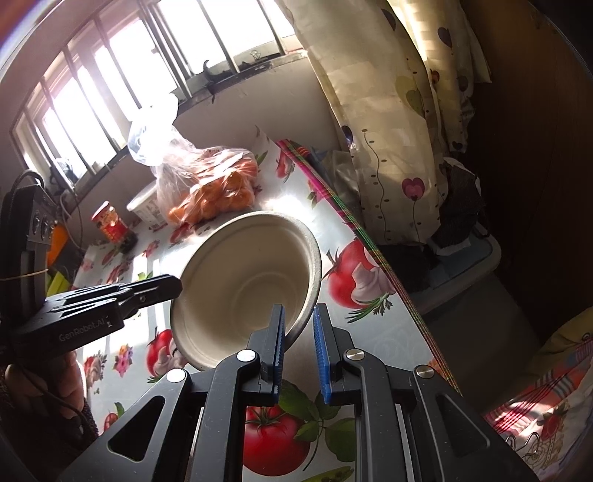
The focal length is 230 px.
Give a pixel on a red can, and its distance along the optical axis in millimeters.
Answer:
(111, 223), 418 millimeters

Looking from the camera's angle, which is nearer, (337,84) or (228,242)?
(228,242)

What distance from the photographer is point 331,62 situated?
0.278 m

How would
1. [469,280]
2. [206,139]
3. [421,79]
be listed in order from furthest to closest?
[206,139], [469,280], [421,79]

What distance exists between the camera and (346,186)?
0.530m

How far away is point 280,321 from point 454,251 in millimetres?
578

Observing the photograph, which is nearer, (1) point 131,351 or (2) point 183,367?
(2) point 183,367

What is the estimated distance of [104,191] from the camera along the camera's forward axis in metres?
0.535

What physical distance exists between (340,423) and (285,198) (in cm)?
29.7

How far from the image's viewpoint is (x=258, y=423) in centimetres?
14.5

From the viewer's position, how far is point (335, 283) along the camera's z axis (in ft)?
0.695

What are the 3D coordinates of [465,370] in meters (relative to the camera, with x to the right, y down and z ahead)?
(0.594, 0.415, 0.553)

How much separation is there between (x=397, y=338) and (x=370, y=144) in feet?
1.049

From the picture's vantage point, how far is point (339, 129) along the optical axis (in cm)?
57.2

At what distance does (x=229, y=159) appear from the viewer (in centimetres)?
37.2

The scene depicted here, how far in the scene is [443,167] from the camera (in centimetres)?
38.1

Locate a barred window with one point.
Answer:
[111,74]

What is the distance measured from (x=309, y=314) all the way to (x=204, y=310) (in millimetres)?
107

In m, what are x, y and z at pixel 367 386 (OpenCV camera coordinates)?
(0.023, 0.043, 0.061)
